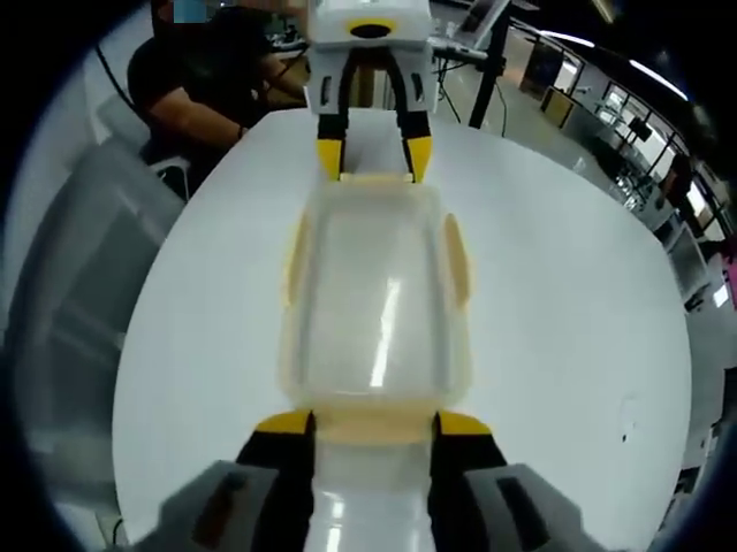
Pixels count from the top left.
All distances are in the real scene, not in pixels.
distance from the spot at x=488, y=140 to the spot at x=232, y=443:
52.9 cm
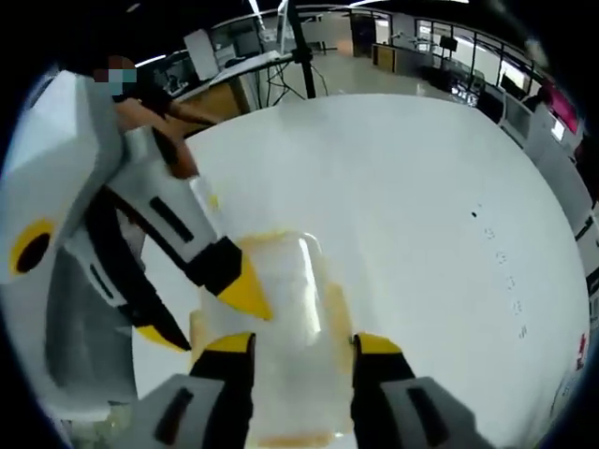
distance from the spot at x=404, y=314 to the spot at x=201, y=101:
190.5 cm
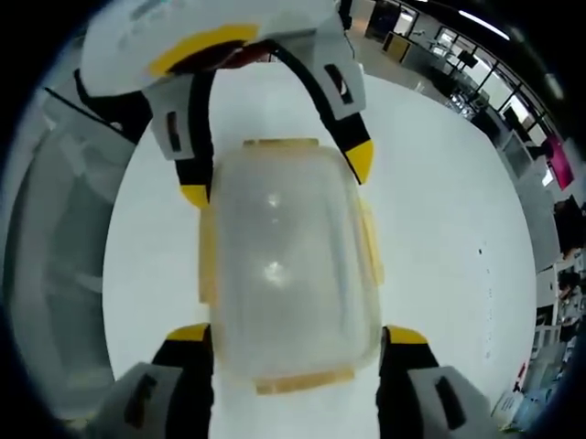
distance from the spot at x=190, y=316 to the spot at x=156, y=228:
10.9 cm
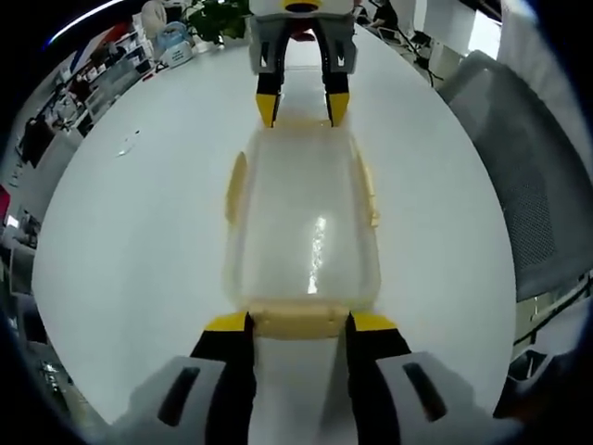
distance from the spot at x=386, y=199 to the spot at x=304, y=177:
7.6 cm
